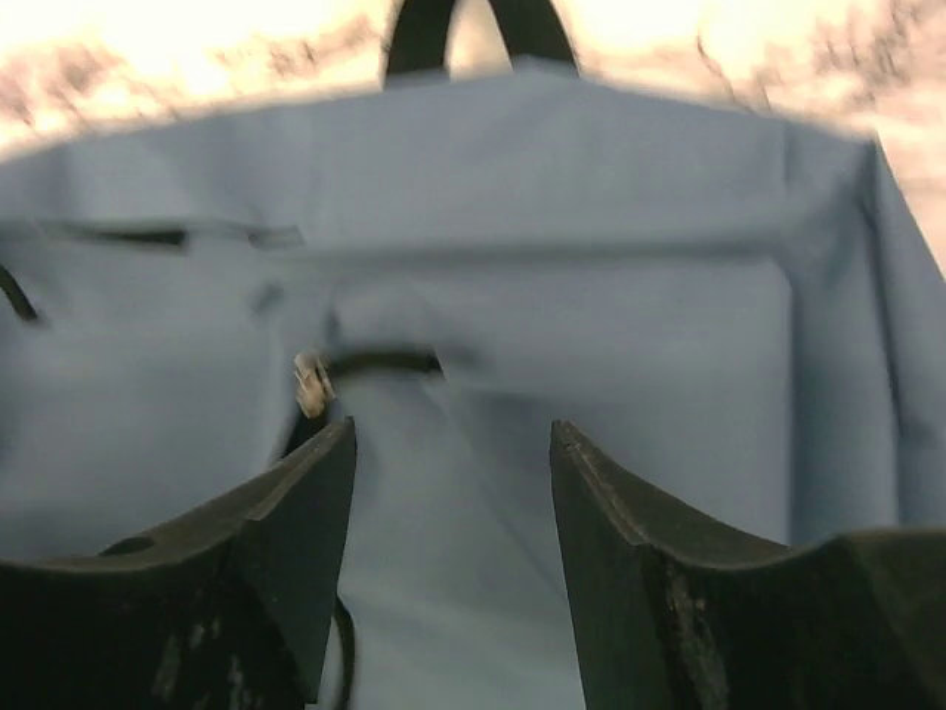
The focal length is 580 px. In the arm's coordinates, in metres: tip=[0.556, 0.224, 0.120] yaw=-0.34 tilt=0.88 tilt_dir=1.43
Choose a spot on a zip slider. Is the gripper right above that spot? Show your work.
Zip slider: pixel (314, 392)
Going straight down, the gripper lands at: (503, 411)
Error right in the image ~ -0.071 m
Error up in the image ~ 0.007 m
Image right, in the arm's axes = (cos(yaw), sin(yaw)) = (cos(-0.34), sin(-0.34)) = (0.943, -0.333)
Image up, in the arm's axes = (-sin(yaw), cos(yaw)) = (0.333, 0.943)
Move = error right * image right + error up * image up = -0.071 * (0.943, -0.333) + 0.007 * (0.333, 0.943) = (-0.065, 0.030) m
New position = tip + move = (0.556, 0.224) + (-0.065, 0.030) = (0.491, 0.254) m
Length of the move = sqrt((-0.065)**2 + 0.030**2) = 0.072 m
Lined up (within 0.02 m)? 0.072 >= 0.02, so no
